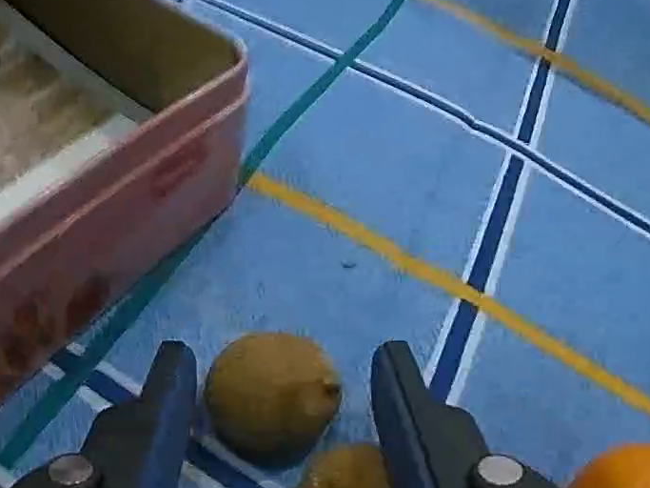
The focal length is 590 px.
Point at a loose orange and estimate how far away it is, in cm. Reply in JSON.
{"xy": [635, 481], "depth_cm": 10.0}
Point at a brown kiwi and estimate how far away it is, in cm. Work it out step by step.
Location: (272, 394)
Endpoints: (220, 351), (322, 437)
Size in the image = √((322 − 220)² + (437 − 351)²) = 133 px
True size ≈ 2.8 cm
Distance from the camera = focal length × true size / size in the image = 590 × 2.8 / 133 = 12.4 cm
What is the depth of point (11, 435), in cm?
11.5
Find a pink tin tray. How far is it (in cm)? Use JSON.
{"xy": [45, 274], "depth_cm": 11.2}
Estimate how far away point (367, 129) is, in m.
0.20
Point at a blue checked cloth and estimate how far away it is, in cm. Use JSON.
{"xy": [558, 143], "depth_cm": 21.7}
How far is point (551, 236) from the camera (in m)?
0.18
